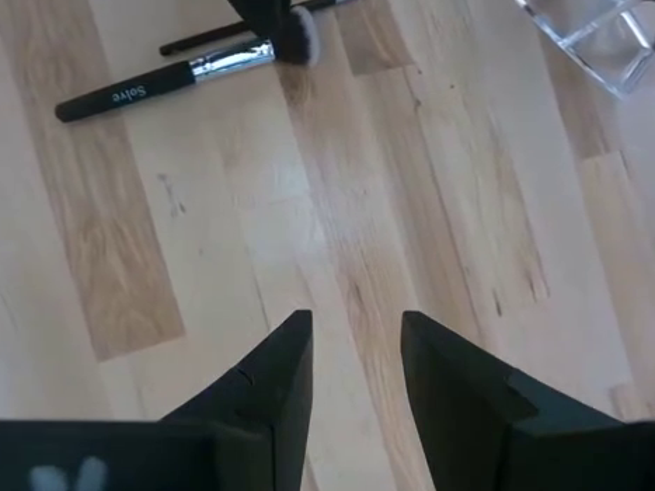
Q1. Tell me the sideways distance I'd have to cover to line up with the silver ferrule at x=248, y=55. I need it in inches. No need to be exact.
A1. 2 inches left

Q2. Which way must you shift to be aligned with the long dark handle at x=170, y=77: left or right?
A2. left

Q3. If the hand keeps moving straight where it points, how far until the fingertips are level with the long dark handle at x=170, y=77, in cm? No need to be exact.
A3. ~16 centimeters

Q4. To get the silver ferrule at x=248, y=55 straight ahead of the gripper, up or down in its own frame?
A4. up

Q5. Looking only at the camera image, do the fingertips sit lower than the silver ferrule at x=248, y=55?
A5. yes

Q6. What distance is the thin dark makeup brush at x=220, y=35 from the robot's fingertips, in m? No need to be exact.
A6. ~0.20 meters

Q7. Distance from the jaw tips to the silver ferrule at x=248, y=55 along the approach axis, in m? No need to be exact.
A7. ~0.18 meters

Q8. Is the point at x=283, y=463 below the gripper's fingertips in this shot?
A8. yes

